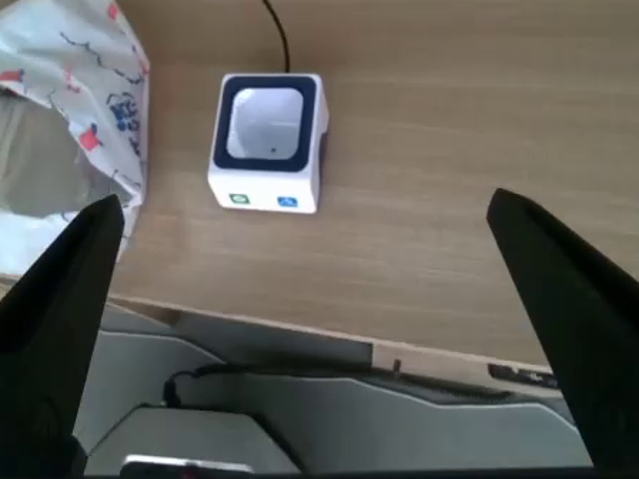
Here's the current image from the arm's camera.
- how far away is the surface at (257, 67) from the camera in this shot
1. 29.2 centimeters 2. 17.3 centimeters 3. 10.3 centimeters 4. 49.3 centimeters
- 4
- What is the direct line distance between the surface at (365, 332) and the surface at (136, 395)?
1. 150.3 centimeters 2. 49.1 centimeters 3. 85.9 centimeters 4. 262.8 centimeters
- 3
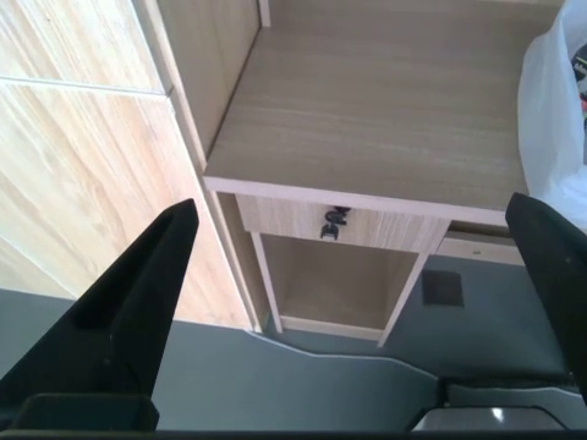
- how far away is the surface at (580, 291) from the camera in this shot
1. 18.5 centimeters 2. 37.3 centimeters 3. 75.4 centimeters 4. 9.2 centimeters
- 4
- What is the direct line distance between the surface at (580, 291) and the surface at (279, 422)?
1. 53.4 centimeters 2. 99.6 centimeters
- 2
